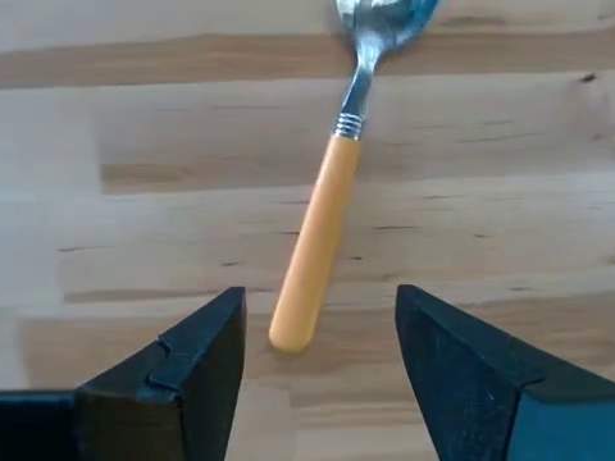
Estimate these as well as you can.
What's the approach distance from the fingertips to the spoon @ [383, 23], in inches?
about 3.3 in
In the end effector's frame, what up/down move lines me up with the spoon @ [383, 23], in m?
up: 0.075 m
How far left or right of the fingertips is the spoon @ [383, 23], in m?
right: 0.027 m
